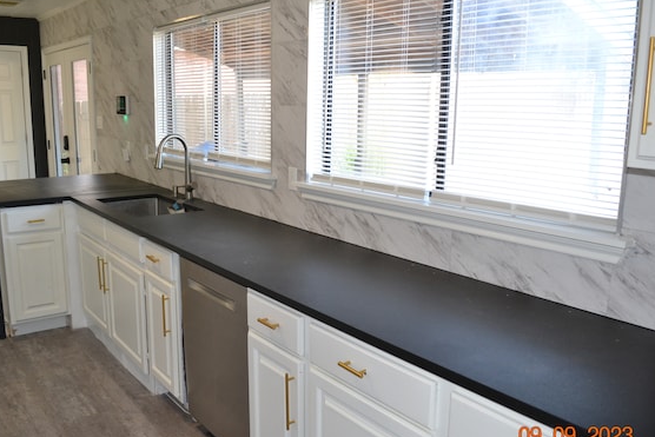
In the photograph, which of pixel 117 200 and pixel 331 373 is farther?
pixel 117 200

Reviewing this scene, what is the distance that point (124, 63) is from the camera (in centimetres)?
463

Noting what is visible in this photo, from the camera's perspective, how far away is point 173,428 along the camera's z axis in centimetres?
273

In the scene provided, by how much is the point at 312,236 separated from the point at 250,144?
2.69 feet

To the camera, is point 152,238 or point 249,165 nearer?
point 152,238

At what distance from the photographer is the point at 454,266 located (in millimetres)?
2212

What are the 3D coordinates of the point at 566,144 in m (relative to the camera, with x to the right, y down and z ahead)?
(0.75, -0.23, 1.85)

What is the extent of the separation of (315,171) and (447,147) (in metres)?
0.83

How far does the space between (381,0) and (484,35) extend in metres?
0.57

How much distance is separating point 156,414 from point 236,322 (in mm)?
963

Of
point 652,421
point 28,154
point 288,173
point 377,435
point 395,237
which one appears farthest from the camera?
point 28,154

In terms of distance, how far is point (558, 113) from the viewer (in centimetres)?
185

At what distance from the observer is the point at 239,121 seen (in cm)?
341

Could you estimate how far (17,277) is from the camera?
3.73 metres

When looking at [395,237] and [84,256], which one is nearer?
[395,237]

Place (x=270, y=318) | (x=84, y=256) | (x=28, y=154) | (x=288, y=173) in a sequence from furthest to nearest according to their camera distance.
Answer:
1. (x=28, y=154)
2. (x=84, y=256)
3. (x=288, y=173)
4. (x=270, y=318)

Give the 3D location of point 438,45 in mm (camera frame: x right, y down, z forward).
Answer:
(415, -645, 2191)

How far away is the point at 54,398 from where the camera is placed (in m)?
3.01

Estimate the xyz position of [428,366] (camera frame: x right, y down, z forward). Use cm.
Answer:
(25, 37, 147)

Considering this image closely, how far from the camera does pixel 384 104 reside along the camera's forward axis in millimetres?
2452

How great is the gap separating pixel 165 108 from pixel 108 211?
1.13 meters

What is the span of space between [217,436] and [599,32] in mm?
2105

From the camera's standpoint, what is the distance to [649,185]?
164 cm
